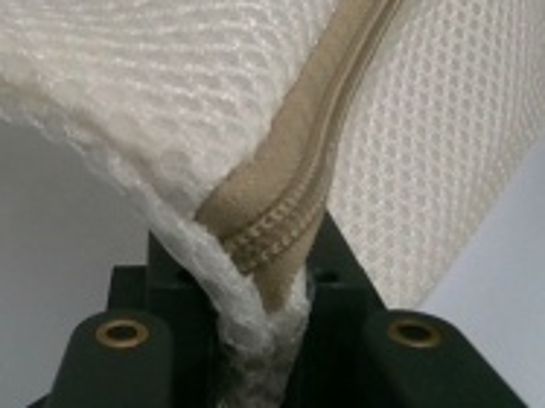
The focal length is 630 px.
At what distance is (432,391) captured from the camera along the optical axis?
6.3cm

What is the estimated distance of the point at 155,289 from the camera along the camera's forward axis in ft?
0.251

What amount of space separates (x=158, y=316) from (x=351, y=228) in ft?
0.174

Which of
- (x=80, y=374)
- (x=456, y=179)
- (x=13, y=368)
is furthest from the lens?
(x=456, y=179)

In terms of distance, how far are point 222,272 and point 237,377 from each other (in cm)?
1.6

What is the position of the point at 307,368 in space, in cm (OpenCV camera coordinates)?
(0.4, 2.0, 7.7)

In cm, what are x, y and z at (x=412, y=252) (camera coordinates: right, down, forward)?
(2.7, 1.0, 13.2)

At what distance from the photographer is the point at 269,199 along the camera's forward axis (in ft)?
0.265

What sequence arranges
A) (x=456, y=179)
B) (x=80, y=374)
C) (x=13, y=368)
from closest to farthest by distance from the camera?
(x=80, y=374) → (x=13, y=368) → (x=456, y=179)

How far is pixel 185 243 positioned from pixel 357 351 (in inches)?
0.92

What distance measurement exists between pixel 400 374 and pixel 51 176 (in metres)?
0.087

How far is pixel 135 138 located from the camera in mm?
73

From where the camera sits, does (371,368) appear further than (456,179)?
No

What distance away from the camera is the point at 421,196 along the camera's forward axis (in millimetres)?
139

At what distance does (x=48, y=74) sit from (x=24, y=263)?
6.0 cm

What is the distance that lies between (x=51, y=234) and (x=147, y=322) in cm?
6.5

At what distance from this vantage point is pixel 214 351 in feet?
0.265

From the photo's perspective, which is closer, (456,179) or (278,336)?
(278,336)

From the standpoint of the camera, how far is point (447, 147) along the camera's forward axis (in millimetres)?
154

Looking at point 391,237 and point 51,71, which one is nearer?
point 51,71

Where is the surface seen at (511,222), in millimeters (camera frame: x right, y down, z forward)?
(62, 5, 180)

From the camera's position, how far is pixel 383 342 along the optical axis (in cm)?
7.0

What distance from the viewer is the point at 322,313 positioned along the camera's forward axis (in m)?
0.076
